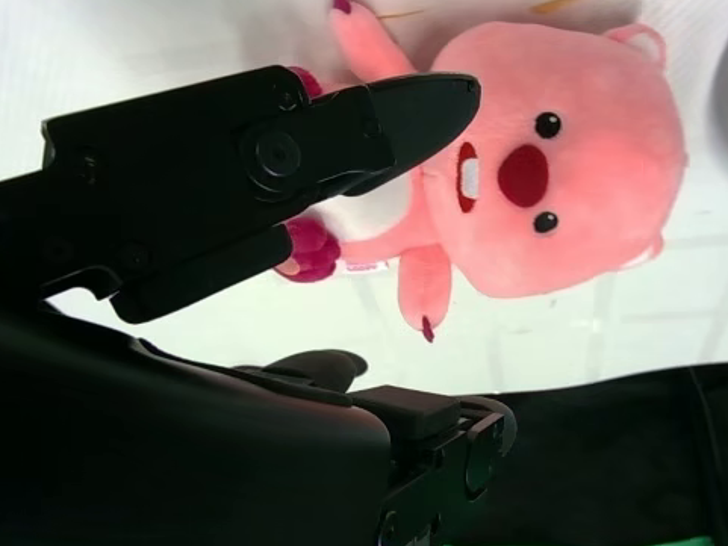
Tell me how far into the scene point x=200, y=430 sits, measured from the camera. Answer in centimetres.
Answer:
6.4 cm
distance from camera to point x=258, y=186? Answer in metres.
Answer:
0.085 m
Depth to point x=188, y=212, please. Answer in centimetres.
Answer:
7.9 cm
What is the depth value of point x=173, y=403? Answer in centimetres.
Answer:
6.3 cm
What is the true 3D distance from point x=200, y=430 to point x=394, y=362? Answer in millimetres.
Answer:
467 mm
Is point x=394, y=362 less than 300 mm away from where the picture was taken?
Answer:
no
